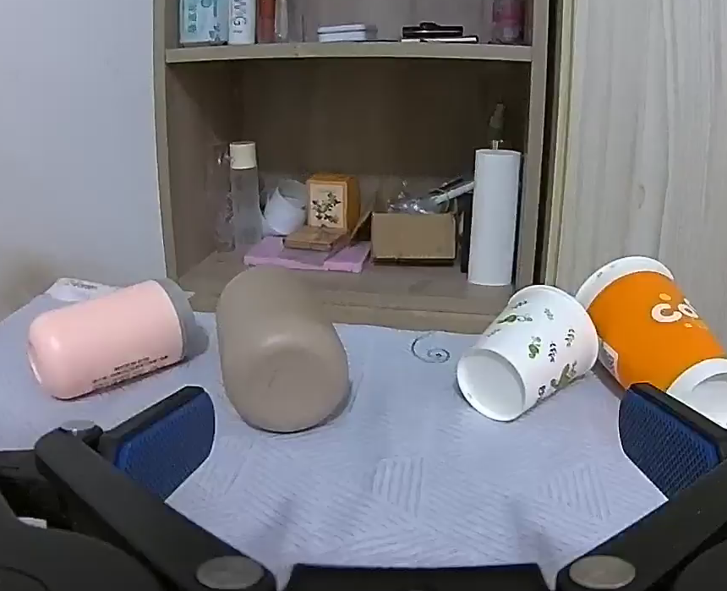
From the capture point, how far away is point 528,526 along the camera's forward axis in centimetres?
29.6

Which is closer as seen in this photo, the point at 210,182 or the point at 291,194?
the point at 210,182

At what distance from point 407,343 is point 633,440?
37.0 centimetres

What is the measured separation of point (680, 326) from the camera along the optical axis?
1.193 ft

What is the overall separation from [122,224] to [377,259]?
2.080ft

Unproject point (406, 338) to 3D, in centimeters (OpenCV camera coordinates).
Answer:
(3.3, 3.4, 49.4)

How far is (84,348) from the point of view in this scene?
15.12 inches

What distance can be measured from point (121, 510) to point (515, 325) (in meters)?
0.342

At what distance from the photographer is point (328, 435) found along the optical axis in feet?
1.230

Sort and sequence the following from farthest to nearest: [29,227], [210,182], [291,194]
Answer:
[29,227], [291,194], [210,182]

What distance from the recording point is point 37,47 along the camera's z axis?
1.139 m

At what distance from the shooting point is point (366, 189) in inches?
40.60

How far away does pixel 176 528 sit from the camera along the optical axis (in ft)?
0.221

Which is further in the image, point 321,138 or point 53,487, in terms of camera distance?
point 321,138

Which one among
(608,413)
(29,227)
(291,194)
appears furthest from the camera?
(29,227)

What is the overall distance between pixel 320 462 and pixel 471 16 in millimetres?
785

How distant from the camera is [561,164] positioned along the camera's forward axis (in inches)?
25.23

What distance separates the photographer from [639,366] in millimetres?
372

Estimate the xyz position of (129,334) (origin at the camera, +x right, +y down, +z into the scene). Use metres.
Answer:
(-0.158, 0.028, 0.405)

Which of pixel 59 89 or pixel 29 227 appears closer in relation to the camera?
pixel 59 89

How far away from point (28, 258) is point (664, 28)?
1.359 metres

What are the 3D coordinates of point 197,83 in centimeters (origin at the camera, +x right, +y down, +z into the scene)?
(-24.1, -29.7, 84.0)

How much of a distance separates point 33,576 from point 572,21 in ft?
2.159
